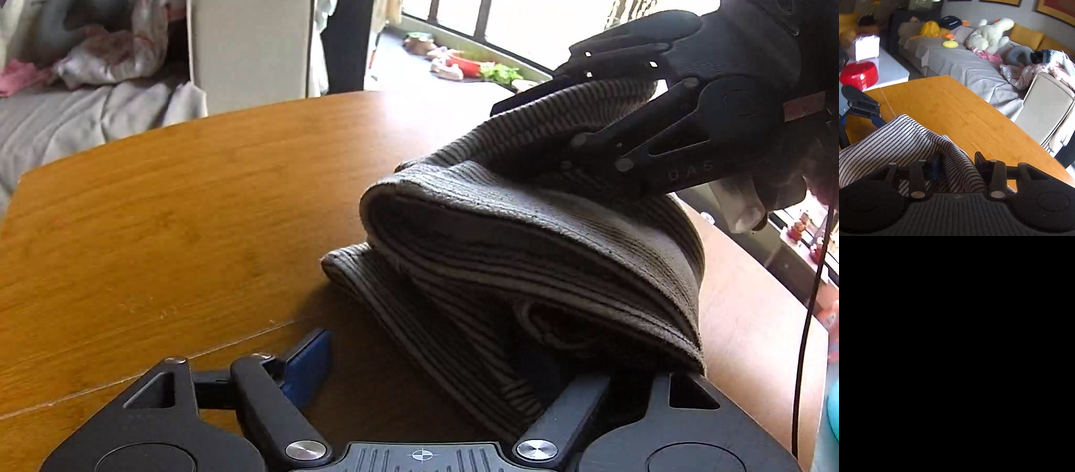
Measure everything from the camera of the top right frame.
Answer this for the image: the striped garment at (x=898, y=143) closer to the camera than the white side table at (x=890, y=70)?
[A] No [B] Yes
[B] Yes
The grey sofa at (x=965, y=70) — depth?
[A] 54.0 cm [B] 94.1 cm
[B] 94.1 cm
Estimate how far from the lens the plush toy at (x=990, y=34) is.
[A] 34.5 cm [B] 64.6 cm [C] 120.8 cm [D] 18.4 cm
[C] 120.8 cm
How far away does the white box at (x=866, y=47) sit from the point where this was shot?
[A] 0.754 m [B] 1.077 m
[A] 0.754 m
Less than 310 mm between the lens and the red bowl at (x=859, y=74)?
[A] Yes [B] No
[B] No
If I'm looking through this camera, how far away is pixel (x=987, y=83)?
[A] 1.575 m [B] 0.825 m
[B] 0.825 m
